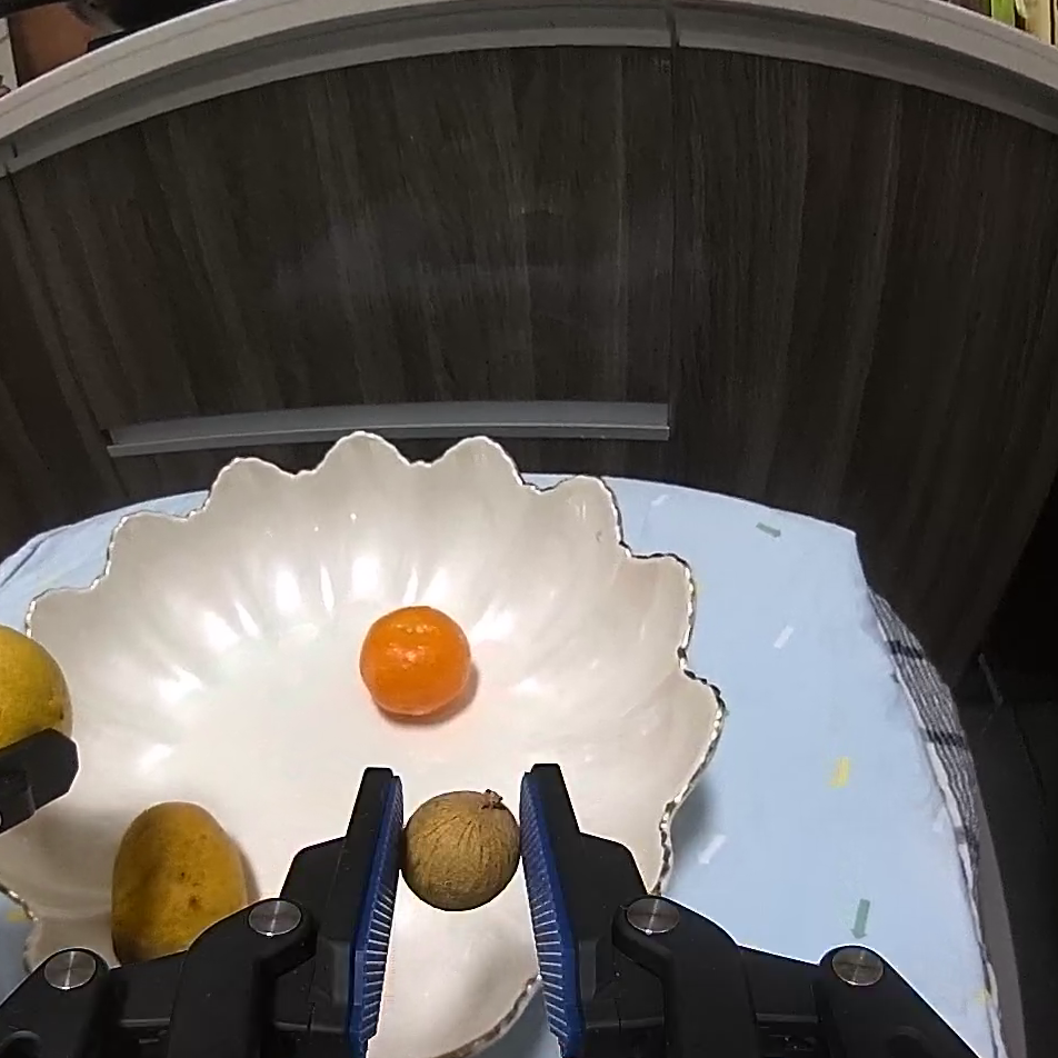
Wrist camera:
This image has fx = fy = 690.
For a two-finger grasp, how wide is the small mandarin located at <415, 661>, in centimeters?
4cm.
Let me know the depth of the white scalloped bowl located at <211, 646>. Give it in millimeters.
318mm.
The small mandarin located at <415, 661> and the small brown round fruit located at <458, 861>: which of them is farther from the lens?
The small mandarin.
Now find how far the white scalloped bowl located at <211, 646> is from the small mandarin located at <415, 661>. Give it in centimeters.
11cm.
